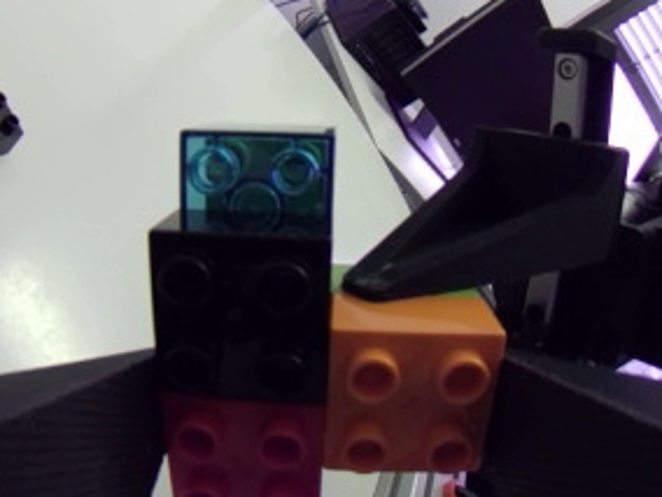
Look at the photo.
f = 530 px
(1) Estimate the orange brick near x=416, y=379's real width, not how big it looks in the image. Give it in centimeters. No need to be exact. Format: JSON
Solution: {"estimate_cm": 3}
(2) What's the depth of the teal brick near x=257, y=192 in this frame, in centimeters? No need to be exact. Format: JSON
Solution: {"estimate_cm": 10}
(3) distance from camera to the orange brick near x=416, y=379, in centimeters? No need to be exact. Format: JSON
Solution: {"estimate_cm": 10}
